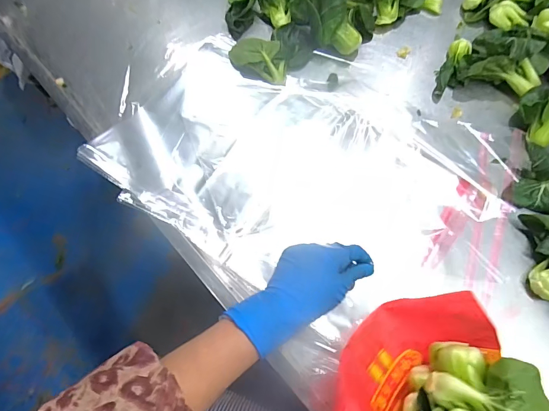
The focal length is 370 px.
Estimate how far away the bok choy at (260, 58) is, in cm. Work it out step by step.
Edge pixels: (229, 60), (285, 60)
Physical size ≈ 8.9 cm
Size in the image = 285 - 229 = 56 px
Depth = focal length × physical size / size in the image = 370 × 8.9 / 56 = 58.8 cm
